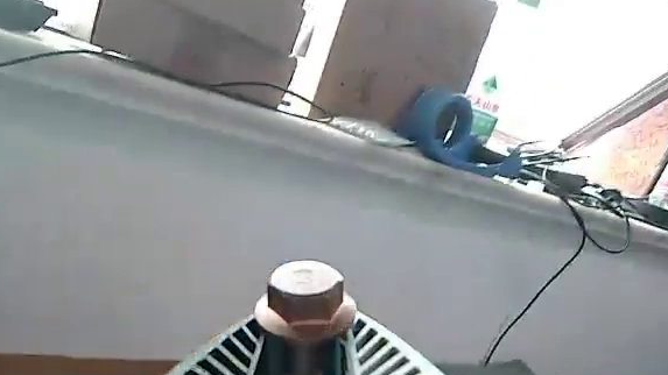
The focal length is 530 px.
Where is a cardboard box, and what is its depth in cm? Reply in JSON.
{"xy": [139, 25], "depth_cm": 41.7}
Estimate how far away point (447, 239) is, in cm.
65.1
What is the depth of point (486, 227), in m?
0.674
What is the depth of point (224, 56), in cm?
45.5
